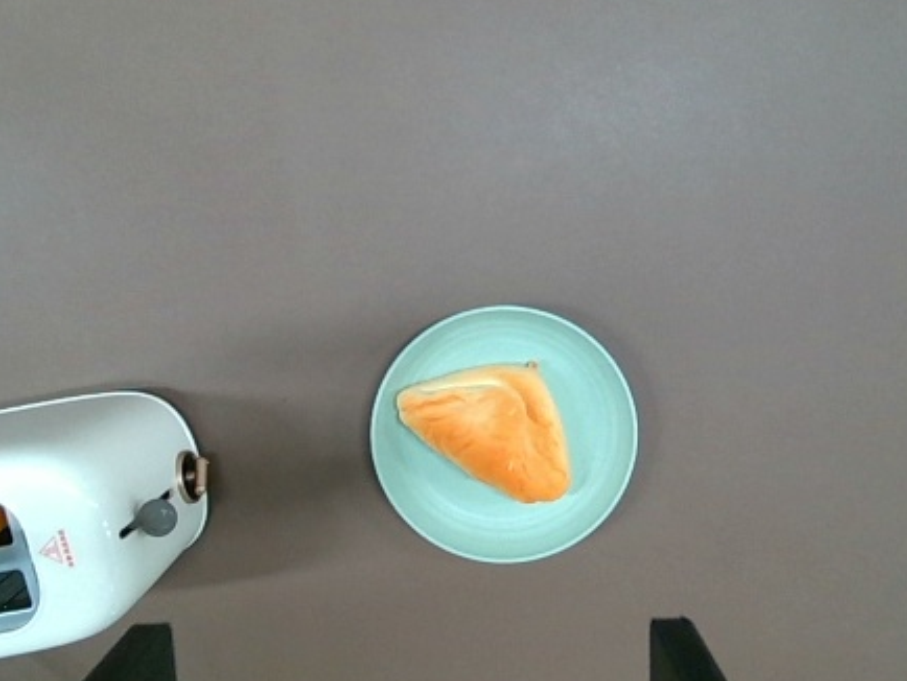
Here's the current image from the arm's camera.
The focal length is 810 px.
Q1. what's the side-to-side gap from the fingers to the toaster button at <155, 517>
No need to be exact.
A1. Left by 19cm

Q2. With respect to the gripper, is the cream-white toaster at <92, 491> located on the left or on the right?
A2. Left

Q3. distance left right from fingers to the triangular pastry at <487, 427>? No need to be exact.
A3. Right by 2cm

Q4. distance from camera to the cream-white toaster at <92, 491>? No need to be exact.
A4. 48cm

Q5. How far ahead of the fingertips is the toaster button at <155, 517>, measured along the gripper's pointing direction? No need to be exact.
A5. 34cm

Q6. How far does the triangular pastry at <487, 427> lie from the point of view of this shot? No need to be exact.
A6. 58cm

